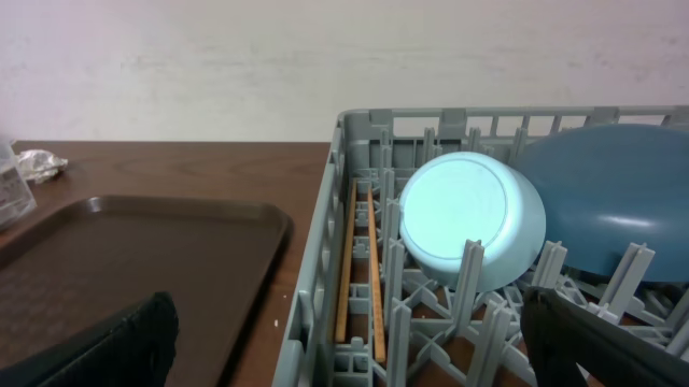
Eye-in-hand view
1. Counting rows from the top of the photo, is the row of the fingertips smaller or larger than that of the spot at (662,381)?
Smaller
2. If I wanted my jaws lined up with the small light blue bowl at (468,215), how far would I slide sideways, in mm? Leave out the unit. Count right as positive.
94
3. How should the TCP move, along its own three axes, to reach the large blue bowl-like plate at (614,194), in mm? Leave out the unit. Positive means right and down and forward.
209, 41, 171
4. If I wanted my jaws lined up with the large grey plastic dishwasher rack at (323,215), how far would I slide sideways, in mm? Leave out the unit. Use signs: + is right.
-14
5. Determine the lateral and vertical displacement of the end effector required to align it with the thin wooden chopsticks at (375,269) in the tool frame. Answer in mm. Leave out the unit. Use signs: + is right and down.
29, 124
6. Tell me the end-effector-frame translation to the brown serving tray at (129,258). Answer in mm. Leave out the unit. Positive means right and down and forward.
-228, 148, 235
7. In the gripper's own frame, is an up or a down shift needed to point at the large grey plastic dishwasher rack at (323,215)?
down
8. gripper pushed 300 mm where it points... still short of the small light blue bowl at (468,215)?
No
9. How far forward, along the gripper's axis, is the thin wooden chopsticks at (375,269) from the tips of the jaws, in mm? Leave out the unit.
188
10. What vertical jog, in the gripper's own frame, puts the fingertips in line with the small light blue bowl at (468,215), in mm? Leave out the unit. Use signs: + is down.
53
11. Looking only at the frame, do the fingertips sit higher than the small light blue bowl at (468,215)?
No
